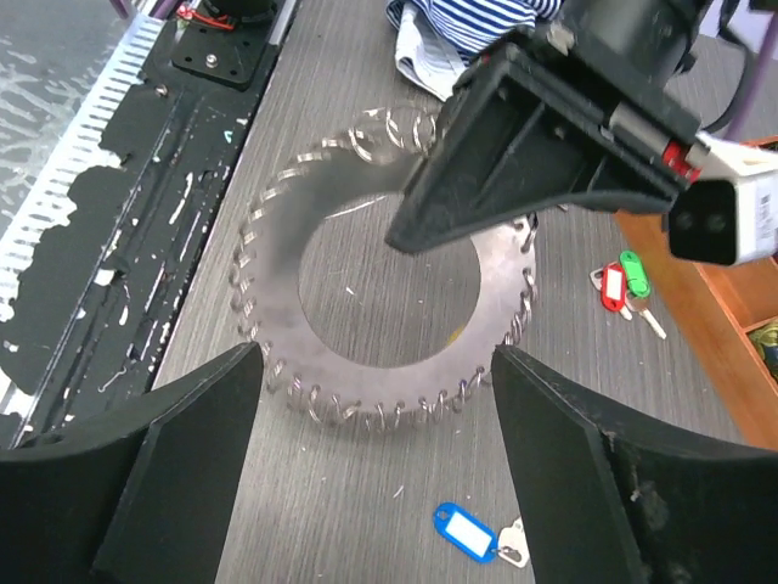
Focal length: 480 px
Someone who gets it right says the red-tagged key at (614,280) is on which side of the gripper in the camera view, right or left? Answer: Right.
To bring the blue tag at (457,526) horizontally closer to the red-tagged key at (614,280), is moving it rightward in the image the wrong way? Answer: No.
